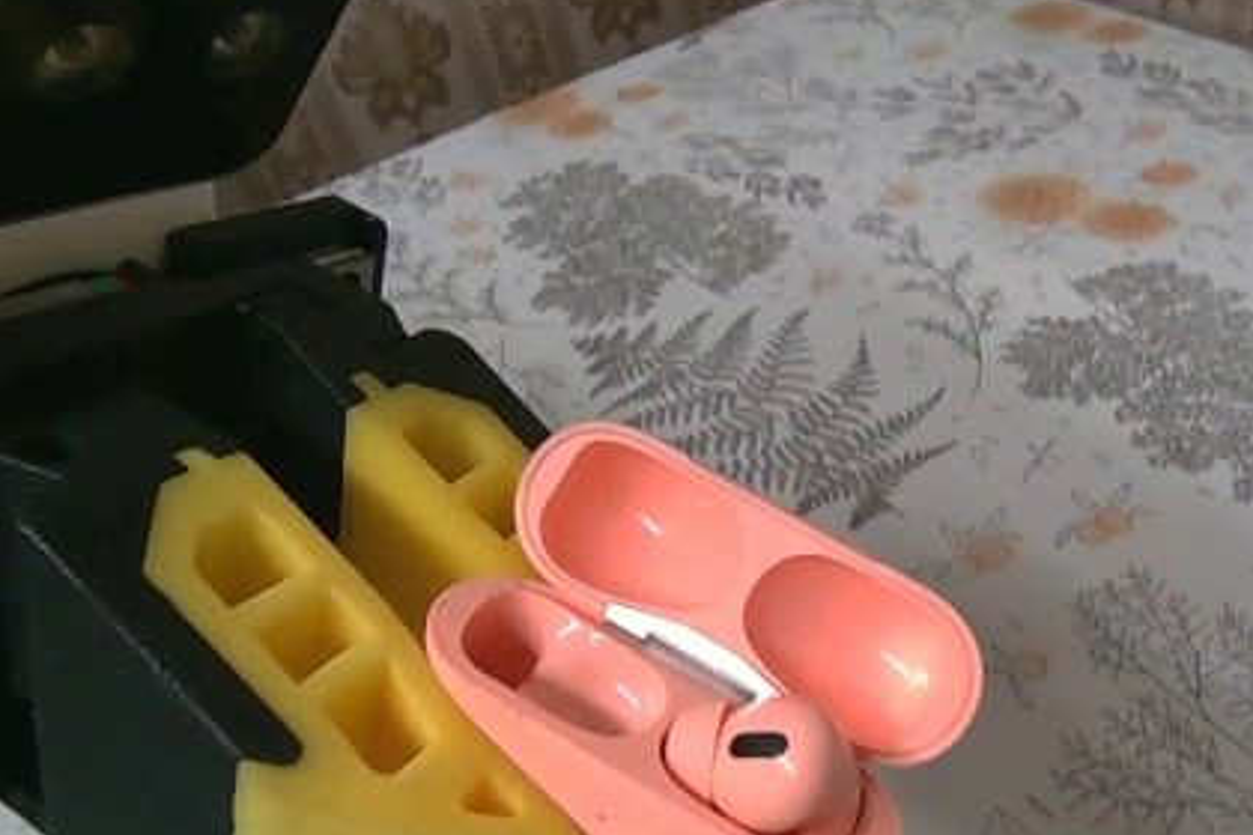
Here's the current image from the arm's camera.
Taking its longest dimension, the case lid measures about six centimetres.
When the case lid and the earbud are compared by camera distance, the farther is the case lid.
Tip to tip, the earbud measures about two centimetres.
